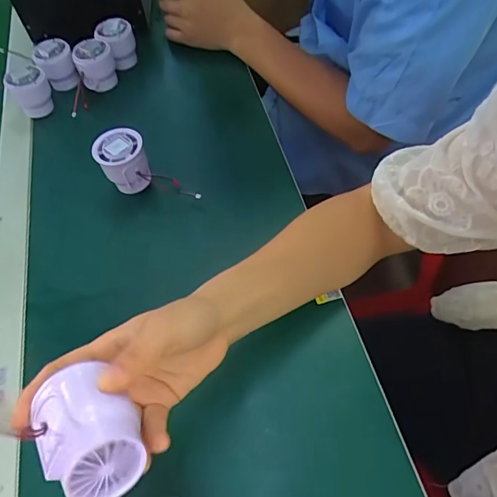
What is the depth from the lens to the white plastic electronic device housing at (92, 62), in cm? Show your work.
Edges: (86, 39), (104, 92)
Real size across the line of sight ≈ 7.4 cm
Size in pixels = √((104 - 86)² + (92 - 39)²) = 56 px
Focal length ≈ 430 px
Depth = focal length × real size / size in pixels = 430 × 7.4 / 56 = 56.8 cm
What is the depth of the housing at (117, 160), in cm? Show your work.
Edges: (125, 127), (125, 194)
Real size across the line of sight ≈ 7.3 cm
Size in pixels = 194 - 127 = 67 px
Depth = focal length × real size / size in pixels = 430 × 7.3 / 67 = 46.9 cm
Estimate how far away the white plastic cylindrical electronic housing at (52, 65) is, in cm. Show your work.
Edges: (48, 39), (62, 91)
Real size across the line of sight ≈ 7.3 cm
Size in pixels = √((62 - 48)² + (91 - 39)²) = 54 px
Depth = focal length × real size / size in pixels = 430 × 7.3 / 54 = 58.1 cm
